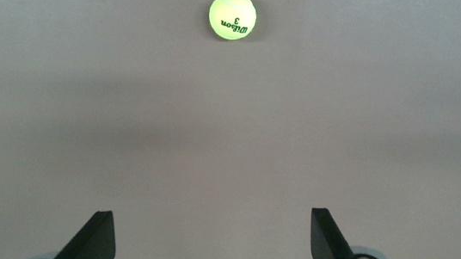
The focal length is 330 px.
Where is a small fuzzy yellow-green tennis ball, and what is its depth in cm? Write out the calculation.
Pixel: (231, 15)
Opposite edges: (209, 15), (255, 15)
Apparent size = 255 - 209 = 46 px
True size ≈ 6.6 cm
Distance = focal length × true size / apparent size = 330 × 6.6 / 46 = 47.3 cm
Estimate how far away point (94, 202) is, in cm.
58.4
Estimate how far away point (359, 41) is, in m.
0.525
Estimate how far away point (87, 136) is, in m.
0.562
